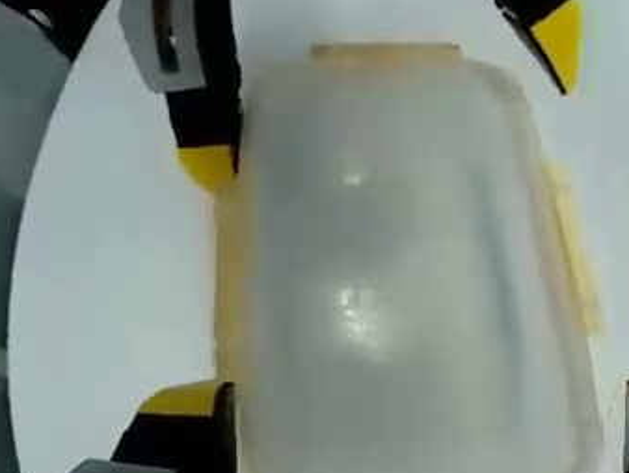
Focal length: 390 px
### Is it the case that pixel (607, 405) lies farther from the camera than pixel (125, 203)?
no

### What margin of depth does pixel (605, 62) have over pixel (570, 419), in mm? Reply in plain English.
Pixel (605, 62) is farther by 72 mm.

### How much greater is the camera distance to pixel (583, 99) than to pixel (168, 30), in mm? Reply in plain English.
My estimate is 98 mm.

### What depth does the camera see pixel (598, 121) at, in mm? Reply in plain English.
Maybe 201 mm.

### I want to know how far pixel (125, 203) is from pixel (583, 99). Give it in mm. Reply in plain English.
Approximately 301 mm.

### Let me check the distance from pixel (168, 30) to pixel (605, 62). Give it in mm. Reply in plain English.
Approximately 300 mm.

